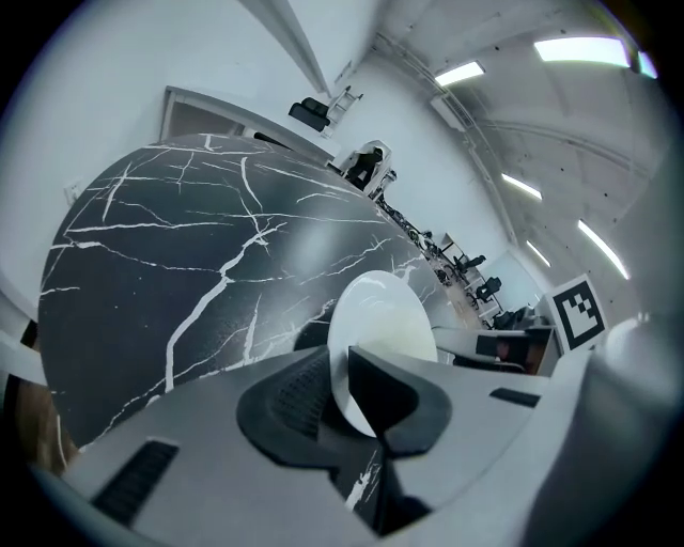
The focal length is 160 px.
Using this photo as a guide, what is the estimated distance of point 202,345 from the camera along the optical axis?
0.08 m

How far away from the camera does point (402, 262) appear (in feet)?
1.23

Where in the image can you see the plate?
[384,327]

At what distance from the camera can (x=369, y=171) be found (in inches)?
89.53

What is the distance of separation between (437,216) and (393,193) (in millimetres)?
1559

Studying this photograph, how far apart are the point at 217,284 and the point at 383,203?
4.20 meters

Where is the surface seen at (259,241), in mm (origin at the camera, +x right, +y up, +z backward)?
(-90, 28, -163)

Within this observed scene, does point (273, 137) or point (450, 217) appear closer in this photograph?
point (273, 137)

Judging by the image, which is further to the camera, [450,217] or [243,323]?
[450,217]

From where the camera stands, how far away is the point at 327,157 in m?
0.61

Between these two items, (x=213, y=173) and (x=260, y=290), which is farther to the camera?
(x=213, y=173)

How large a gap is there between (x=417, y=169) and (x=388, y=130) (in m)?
1.22

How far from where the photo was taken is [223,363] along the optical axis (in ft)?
0.27

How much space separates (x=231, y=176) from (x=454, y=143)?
523.2cm

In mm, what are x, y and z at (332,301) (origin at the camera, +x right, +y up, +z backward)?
(-10, -37, -173)

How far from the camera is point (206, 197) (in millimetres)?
151

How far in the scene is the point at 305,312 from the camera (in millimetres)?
146

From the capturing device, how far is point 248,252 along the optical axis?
147 millimetres
